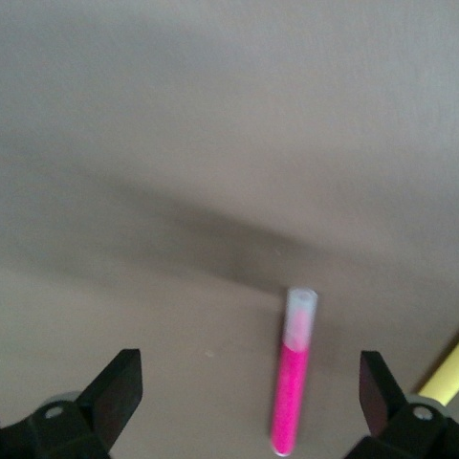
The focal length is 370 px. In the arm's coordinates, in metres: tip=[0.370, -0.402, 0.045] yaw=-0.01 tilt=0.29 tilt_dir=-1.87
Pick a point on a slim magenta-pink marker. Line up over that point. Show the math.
Slim magenta-pink marker: at (293, 383)
Going straight down, the gripper lands at: (265, 303)
Gap right in the image ≈ 0.018 m
Gap up in the image ≈ -0.056 m
Image right, in the arm's axes = (cos(yaw), sin(yaw)) = (cos(-0.01), sin(-0.01)) = (1.000, -0.010)
Image up, in the arm's axes = (-sin(yaw), cos(yaw)) = (0.010, 1.000)
Move = gap right · image right + gap up · image up = 0.018 · (1.000, -0.010) + (-0.056) · (0.010, 1.000) = (0.017, -0.056) m
Target = tip + move = (0.370, -0.402) + (0.017, -0.056) = (0.387, -0.458) m
Distance to move = √(0.017² + (-0.056)²) = 0.059 m
Already lined up (within 0.02 m)? 0.059 ≥ 0.02, so no
